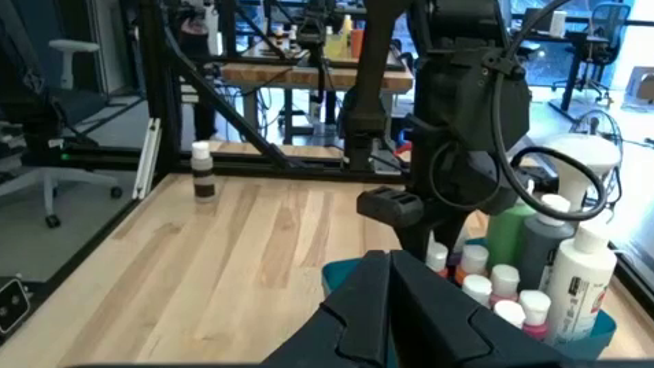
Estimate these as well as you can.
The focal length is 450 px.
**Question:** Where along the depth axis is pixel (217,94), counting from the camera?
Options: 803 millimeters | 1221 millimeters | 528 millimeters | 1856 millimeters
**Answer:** 803 millimeters

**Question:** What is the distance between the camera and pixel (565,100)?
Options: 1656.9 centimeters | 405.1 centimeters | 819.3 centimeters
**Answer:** 405.1 centimeters

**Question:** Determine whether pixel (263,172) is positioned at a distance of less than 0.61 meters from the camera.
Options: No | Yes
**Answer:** No

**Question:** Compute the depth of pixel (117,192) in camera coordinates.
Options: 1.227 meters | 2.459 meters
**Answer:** 2.459 meters

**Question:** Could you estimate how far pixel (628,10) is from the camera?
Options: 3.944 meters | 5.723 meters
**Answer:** 3.944 meters

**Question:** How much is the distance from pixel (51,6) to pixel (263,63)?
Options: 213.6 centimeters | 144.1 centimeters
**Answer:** 213.6 centimeters

